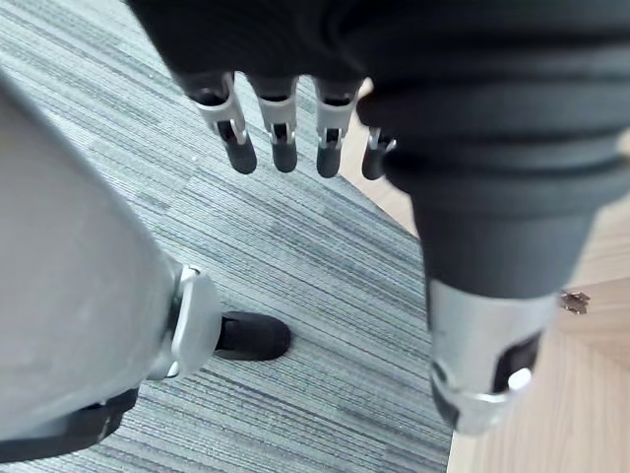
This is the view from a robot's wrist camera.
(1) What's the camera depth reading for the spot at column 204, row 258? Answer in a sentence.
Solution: Judging by eye, the spot at column 204, row 258 is 460 mm from the camera.
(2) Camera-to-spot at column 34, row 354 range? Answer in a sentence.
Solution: Relative to the camera, the spot at column 34, row 354 sits at a depth of 75 mm.
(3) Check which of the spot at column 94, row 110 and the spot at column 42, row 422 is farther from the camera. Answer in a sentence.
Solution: Of the spot at column 94, row 110 and the spot at column 42, row 422, the one farther from the camera is the spot at column 94, row 110.
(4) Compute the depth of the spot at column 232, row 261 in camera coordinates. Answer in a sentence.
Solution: From the viewpoint of this photo, the spot at column 232, row 261 is 472 mm away.
